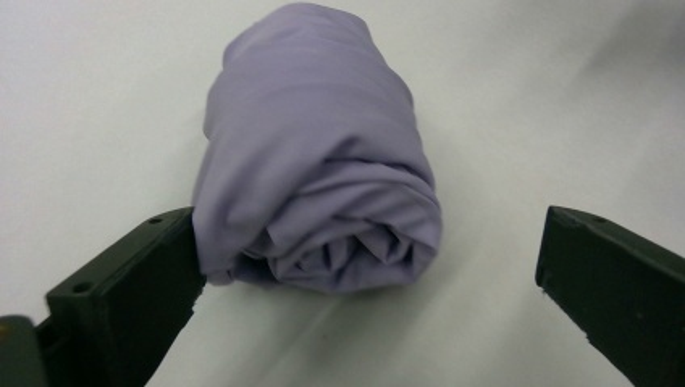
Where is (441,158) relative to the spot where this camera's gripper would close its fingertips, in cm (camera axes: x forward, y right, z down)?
(5.8, 3.9, -2.5)

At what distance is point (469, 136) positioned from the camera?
0.179m

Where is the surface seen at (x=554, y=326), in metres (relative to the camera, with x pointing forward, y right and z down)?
(0.135, 0.083, 0.051)

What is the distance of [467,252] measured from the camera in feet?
0.489

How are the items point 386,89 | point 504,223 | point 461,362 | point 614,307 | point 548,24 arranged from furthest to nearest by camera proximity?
point 548,24, point 504,223, point 461,362, point 386,89, point 614,307

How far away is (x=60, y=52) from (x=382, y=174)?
0.228 meters

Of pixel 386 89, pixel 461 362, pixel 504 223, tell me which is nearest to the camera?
pixel 386 89

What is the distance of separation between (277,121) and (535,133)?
0.490 feet

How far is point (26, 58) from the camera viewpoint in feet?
0.669

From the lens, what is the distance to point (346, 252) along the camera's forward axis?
11.0 centimetres

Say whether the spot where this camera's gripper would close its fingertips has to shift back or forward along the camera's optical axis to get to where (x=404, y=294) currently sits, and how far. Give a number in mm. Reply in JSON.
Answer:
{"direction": "forward", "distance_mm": 27}

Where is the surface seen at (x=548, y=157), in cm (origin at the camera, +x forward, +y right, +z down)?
(17.3, 10.3, -1.8)

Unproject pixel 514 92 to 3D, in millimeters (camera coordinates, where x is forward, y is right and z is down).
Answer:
(194, 96, -57)

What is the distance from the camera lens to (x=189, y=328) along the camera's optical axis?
0.438ft

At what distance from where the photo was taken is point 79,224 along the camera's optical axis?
15.4 cm

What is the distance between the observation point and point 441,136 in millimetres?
179

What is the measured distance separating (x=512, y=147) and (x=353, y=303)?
0.368 feet

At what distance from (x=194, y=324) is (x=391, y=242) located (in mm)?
84

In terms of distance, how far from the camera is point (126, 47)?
0.686 feet

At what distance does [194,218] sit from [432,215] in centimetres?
6.3

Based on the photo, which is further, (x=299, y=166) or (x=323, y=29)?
(x=323, y=29)

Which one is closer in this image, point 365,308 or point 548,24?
point 365,308

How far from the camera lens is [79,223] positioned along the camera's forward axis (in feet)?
0.505

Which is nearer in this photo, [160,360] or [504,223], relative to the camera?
[160,360]

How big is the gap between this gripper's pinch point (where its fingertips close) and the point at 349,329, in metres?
0.049

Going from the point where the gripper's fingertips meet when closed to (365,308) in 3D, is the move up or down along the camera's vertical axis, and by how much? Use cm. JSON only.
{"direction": "down", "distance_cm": 3.8}
